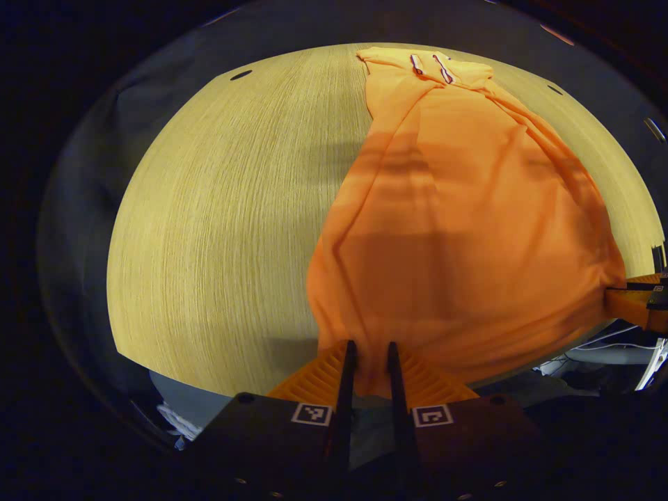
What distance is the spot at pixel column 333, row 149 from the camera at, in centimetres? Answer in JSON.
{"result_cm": 18.4}
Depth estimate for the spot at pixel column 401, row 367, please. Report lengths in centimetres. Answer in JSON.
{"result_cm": 10.3}
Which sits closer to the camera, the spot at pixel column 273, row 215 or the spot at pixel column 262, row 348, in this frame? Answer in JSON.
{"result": "spot at pixel column 262, row 348"}
